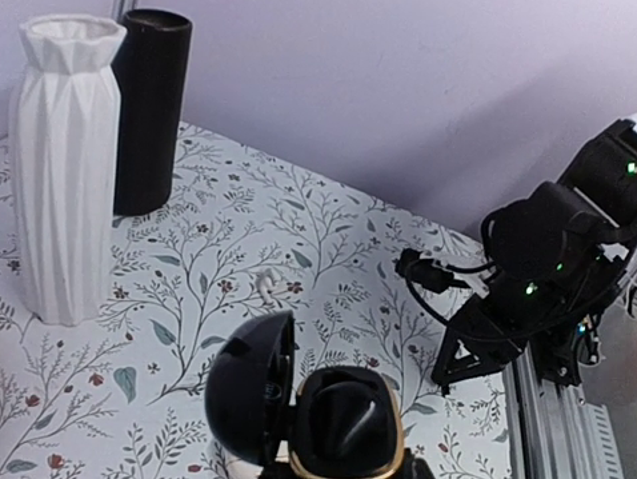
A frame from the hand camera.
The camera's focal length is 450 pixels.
What's the depth of the spot at (7, 88) in this frame (millimetres)? Digits only.
Answer: 482
Judging from the image, how far is the spot at (409, 136) from the spot at (73, 78) (millimetres)? Digits only.
Answer: 533
Work out how far the spot at (7, 88) is from the spot at (423, 98). Measure in millimetres. Digits only.
Answer: 588
What's the distance from my viewpoint to the spot at (528, 151) (millimetres)? Digits only.
Answer: 646
Depth estimate for the spot at (351, 211), please. Measure in millimetres. Digits only.
Answer: 641
Could you estimate how far the spot at (351, 84) is from the camera (millimetres)? Digits only.
Answer: 657
The spot at (423, 98) or the spot at (73, 78), farther from camera?
Answer: spot at (423, 98)
